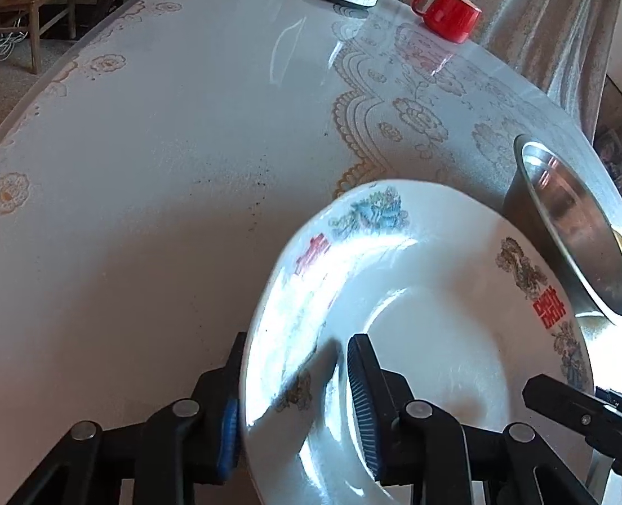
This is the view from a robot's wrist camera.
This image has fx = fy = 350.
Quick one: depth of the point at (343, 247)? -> approx. 13.7 cm
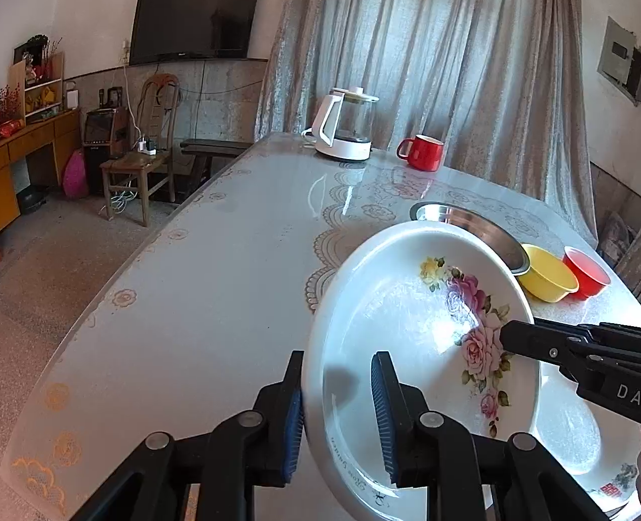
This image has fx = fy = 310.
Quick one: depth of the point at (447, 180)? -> approx. 75.6 cm
